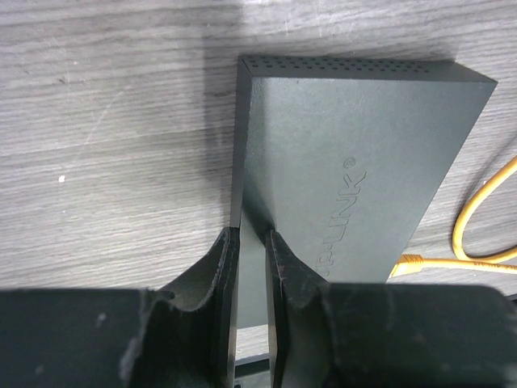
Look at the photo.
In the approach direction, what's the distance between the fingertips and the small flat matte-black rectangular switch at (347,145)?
~1.2 centimeters
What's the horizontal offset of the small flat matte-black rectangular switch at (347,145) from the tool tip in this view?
3.8 centimeters right
